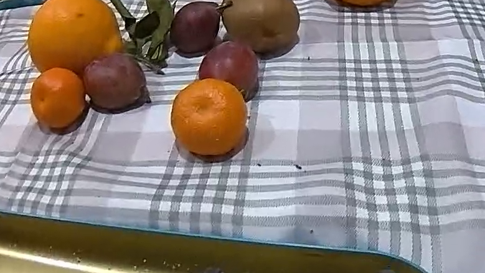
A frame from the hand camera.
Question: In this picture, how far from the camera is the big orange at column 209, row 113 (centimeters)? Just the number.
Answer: 24.3

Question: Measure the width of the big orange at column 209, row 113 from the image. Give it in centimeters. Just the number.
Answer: 4.2

